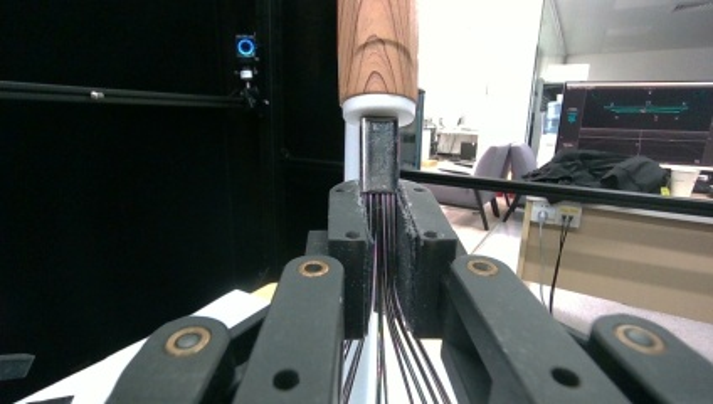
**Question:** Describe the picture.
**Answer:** A black robotic gripper holds a wood-patterned handle with long dark strands hanging below it, with black curtains on the left and an office area with chairs and a monitor in the background.

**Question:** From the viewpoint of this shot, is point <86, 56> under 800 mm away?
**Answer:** nope

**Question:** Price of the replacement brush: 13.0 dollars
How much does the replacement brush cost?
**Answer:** 13.0 dollars

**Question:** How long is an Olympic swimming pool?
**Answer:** 50 metres

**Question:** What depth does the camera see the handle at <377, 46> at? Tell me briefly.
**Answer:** Maybe 100 mm.

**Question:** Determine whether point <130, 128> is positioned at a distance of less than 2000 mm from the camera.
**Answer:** yep

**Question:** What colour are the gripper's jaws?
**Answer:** The gripper's jaws are black.

